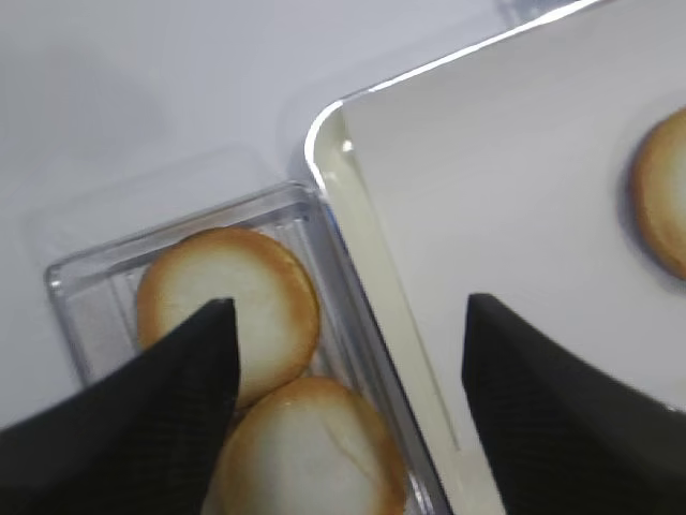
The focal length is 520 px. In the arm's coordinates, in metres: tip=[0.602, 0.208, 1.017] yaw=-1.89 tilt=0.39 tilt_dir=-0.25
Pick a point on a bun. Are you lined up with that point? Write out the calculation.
Bun: pixel (243, 265)
Where the gripper would land: (352, 287)
Gap right in the picture ≈ -0.053 m
Gap up in the picture ≈ 0.014 m
Picture right, in the arm's axes = (cos(yaw), sin(yaw)) = (cos(-1.89), sin(-1.89)) = (-0.314, -0.949)
Picture up, in the arm's axes = (-sin(yaw), cos(yaw)) = (0.949, -0.314)
Move = gap right × picture right + gap up × picture up = -0.053 × (-0.314, -0.949) + 0.014 × (0.949, -0.314) = (0.030, 0.046) m
Target = tip + move = (0.602, 0.208) + (0.030, 0.046) = (0.632, 0.254) m
Length of the move = √(0.030² + 0.046²) = 0.055 m
Lined up (within 0.02 m)? 0.055 ≥ 0.02, so no
